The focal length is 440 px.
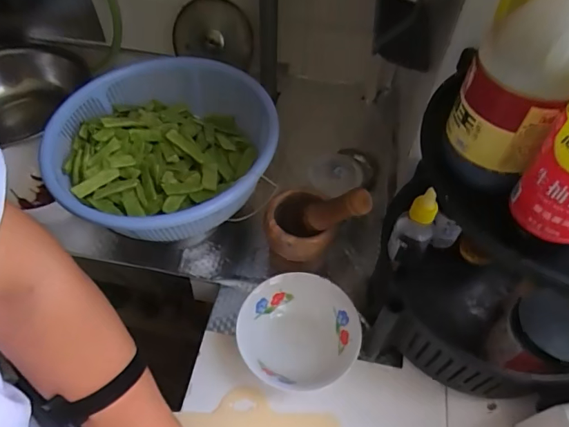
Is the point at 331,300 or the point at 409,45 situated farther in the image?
the point at 331,300

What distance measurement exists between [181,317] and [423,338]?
653mm

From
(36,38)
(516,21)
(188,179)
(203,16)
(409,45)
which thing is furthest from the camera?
(36,38)

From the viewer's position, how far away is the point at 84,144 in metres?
0.598

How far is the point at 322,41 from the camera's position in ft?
3.019

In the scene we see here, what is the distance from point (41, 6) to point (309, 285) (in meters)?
0.779

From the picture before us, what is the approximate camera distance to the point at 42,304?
13.23 inches

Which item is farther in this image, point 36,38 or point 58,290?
point 36,38

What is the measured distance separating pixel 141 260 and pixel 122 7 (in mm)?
497

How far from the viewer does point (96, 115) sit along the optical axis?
2.084 ft

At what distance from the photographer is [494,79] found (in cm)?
30.7

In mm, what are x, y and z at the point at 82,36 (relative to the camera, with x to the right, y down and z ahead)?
(-421, -369, 910)

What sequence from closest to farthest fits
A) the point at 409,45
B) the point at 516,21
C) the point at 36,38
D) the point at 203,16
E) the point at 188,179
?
the point at 516,21
the point at 409,45
the point at 188,179
the point at 203,16
the point at 36,38

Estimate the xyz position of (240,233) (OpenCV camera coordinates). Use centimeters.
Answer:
(-7.9, 3.6, 78.8)

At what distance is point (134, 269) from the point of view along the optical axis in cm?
67.6

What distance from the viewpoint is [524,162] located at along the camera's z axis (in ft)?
1.107

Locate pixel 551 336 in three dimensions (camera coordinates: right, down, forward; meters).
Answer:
(0.375, 0.172, 0.614)

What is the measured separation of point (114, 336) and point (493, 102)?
360 millimetres

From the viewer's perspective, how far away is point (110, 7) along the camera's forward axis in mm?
822

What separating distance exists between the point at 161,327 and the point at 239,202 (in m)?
0.578

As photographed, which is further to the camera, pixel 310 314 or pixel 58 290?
pixel 310 314

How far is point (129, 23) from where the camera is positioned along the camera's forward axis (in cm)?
85.6

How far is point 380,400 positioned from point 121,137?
502 mm
